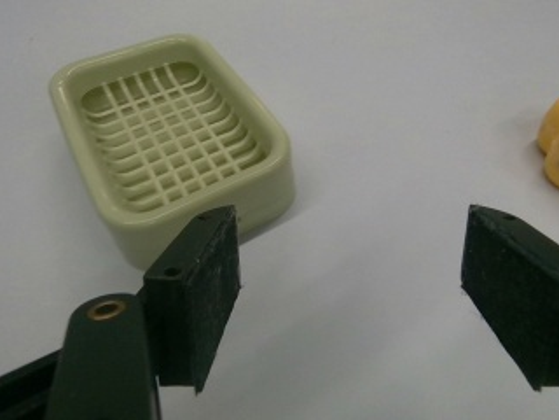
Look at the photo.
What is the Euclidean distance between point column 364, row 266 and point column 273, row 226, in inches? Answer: Best guess: 2 inches.
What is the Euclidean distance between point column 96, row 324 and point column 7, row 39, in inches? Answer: Best guess: 12 inches.
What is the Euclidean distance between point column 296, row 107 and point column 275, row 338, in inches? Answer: Best guess: 5 inches.
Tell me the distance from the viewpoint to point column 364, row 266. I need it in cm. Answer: Estimated at 17 centimeters.
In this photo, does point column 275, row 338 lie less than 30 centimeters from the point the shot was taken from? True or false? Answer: True
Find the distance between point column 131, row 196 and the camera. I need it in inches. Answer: Depth: 7 inches.
